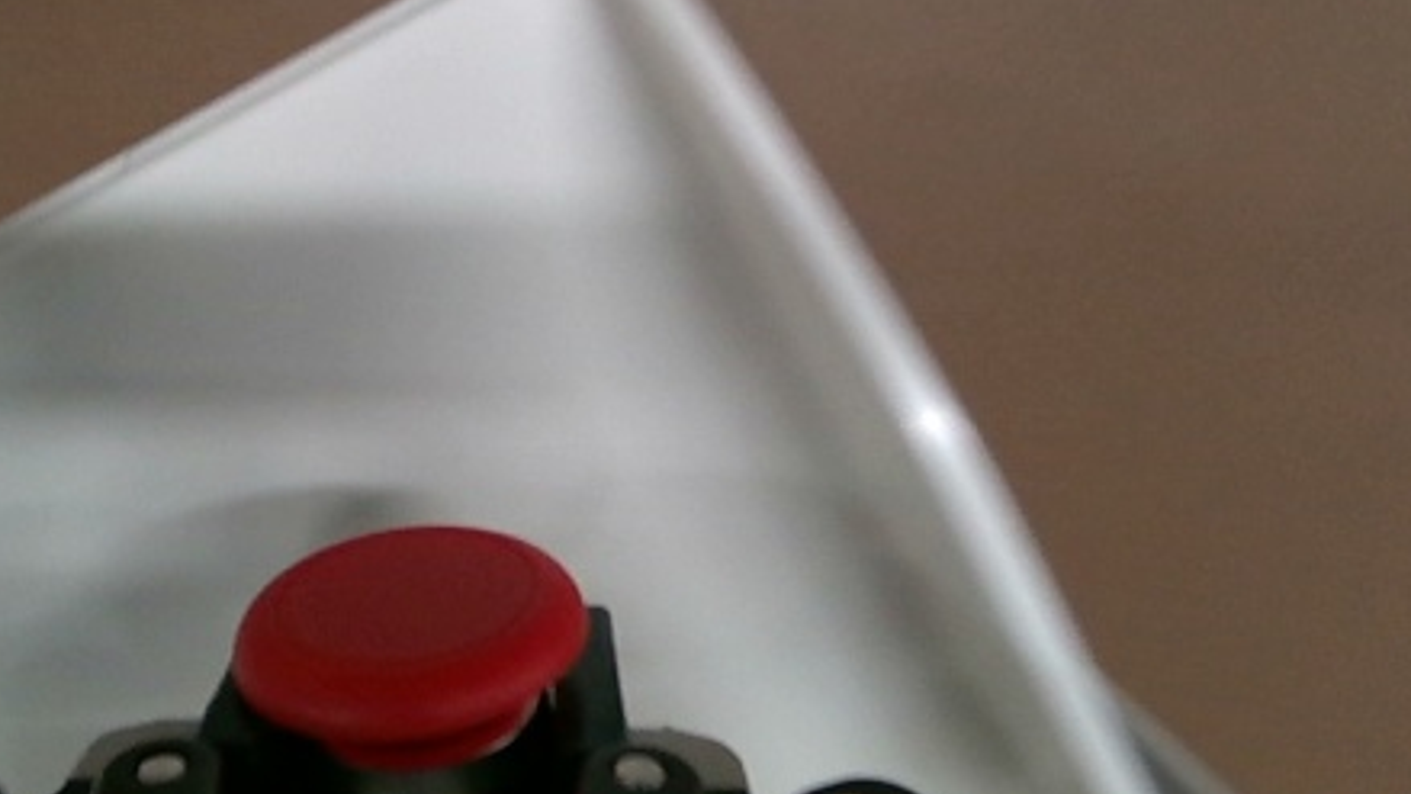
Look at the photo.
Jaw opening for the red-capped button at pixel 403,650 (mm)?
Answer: I'd say 36 millimetres.
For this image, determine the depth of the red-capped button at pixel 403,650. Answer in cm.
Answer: I'd say 12.9 centimetres.
